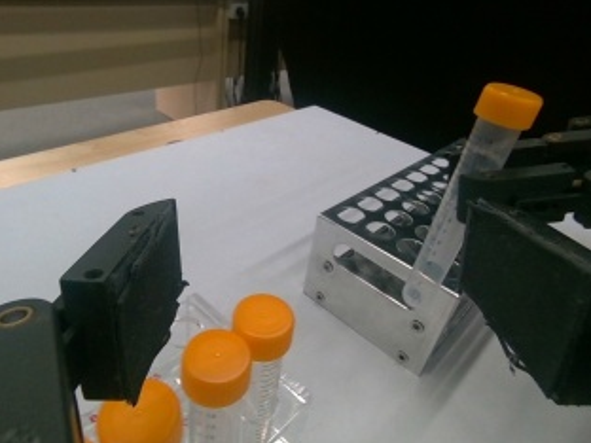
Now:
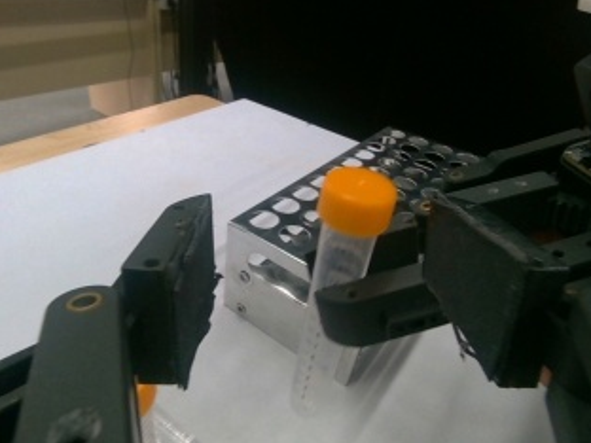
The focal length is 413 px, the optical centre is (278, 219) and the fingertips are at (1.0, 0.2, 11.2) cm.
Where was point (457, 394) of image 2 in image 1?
[527, 395]
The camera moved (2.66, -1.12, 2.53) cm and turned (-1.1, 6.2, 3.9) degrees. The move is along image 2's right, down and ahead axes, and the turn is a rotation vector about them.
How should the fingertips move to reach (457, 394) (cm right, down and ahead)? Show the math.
In image 1: (527, 395)
Lens distortion: small
Corrected for the turn = (527, 395) rotated by (1.1, -6.2, -3.9) degrees = (478, 361)
Parallax in y = 361 − 394 = -33 px
Pixels from centre = 361 − 219 = 142 px
Depth = (focal length × move down − pixels from centre × move ahead) / parallax = (413 × (-1.12) − 142 × 2.53) / (-33) = (-462.56 − 359.26) / (-33) = -821.82 / (-33) = 24.9 cm
Right of the camera ≈ 10.9 cm
Down from the camera ≈ 10.7 cm
From the fingertips = (right, down, depth) − fingertips = (10.9, 10.7, 24.9) − (1.0, 0.2, 11.2) = (9.9, 10.5, 13.7) cm
Would the fingertips close on that exact spot? no
